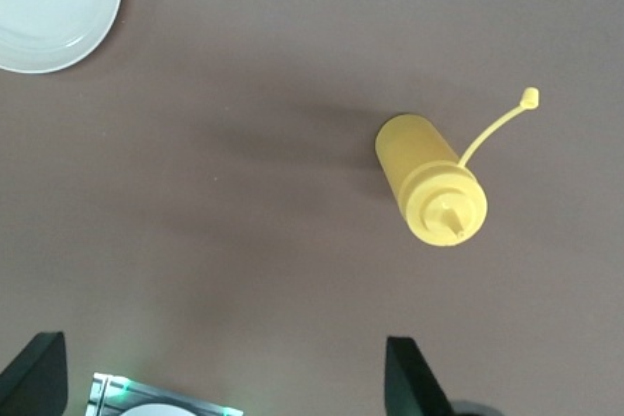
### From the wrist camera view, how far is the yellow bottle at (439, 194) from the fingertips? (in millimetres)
~280mm

